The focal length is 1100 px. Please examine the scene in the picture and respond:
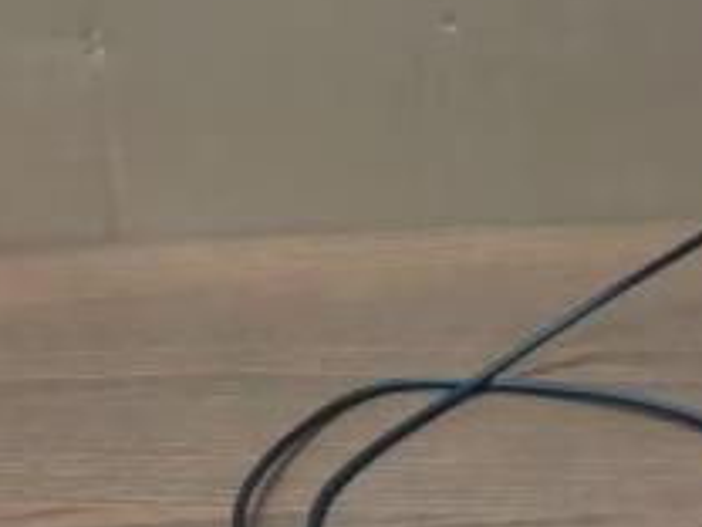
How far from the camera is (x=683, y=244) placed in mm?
539

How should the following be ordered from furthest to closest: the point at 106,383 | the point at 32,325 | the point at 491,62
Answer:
1. the point at 491,62
2. the point at 32,325
3. the point at 106,383

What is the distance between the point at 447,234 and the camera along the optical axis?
0.60 metres

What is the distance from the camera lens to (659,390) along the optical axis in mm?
465

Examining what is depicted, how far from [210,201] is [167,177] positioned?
28mm

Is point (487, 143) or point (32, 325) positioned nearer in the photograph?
point (32, 325)

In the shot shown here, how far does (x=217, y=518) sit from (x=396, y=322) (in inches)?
6.11

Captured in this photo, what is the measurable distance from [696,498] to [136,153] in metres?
0.34

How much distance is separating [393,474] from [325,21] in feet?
0.84

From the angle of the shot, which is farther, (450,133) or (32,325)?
(450,133)

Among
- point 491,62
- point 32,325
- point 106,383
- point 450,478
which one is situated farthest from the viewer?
point 491,62

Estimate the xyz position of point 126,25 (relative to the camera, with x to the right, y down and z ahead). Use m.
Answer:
(-0.120, -0.127, 0.575)

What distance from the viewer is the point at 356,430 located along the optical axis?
0.45 m

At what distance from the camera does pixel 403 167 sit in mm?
603

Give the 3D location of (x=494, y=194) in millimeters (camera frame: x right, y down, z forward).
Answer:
(73, -37, 607)

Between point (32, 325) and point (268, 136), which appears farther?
point (268, 136)

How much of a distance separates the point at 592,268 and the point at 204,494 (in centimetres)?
24.1

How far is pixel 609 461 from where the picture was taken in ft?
1.39

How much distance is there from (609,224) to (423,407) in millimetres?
194

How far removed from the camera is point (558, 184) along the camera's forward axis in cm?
60.4

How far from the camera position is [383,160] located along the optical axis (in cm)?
60.1

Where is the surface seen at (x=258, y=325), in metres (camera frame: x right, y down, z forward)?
(-0.046, 0.030, 0.528)

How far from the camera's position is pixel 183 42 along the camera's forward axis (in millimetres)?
579
